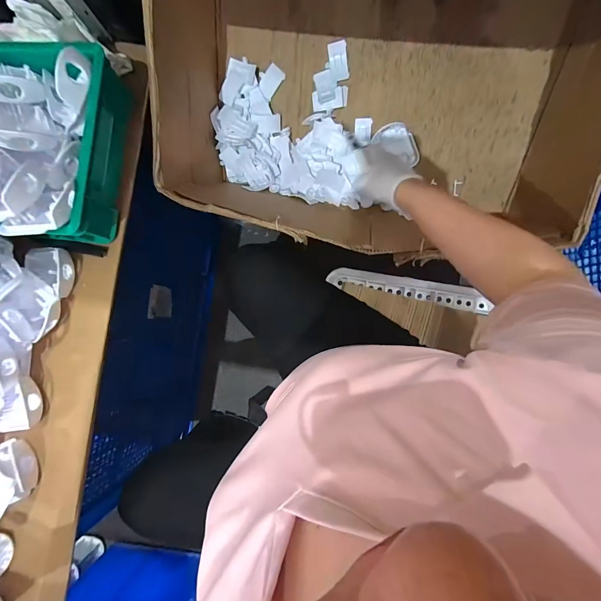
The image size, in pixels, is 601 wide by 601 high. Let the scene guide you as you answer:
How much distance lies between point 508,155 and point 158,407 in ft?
3.468

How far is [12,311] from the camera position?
1.484ft

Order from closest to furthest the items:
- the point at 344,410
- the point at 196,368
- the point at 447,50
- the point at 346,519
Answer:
1. the point at 346,519
2. the point at 344,410
3. the point at 447,50
4. the point at 196,368

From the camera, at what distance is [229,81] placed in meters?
0.639

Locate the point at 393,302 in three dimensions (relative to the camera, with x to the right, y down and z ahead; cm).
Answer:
(19.5, 0.5, 65.4)

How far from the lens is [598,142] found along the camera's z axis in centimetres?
39.9

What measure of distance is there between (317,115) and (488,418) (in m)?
0.663

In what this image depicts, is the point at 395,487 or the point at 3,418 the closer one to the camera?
the point at 395,487

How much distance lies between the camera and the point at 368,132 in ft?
2.177

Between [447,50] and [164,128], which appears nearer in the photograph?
[164,128]

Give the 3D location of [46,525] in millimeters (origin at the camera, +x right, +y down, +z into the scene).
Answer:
(-383, 340, 469)

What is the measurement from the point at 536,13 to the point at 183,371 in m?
1.119

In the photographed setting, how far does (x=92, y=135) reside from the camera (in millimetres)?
414

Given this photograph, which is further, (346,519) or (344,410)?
(344,410)

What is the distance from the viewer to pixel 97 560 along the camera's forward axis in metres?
0.945

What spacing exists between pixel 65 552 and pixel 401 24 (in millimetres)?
1058

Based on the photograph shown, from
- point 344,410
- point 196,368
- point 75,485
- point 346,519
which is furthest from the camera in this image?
point 196,368

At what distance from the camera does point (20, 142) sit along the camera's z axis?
411mm

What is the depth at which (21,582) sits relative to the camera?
0.459 meters

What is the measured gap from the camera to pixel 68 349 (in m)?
0.494

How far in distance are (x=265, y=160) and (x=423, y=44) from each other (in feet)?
1.218

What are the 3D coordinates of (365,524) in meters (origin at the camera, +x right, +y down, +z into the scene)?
(0.036, 0.124, 0.171)

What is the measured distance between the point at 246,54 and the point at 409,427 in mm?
735
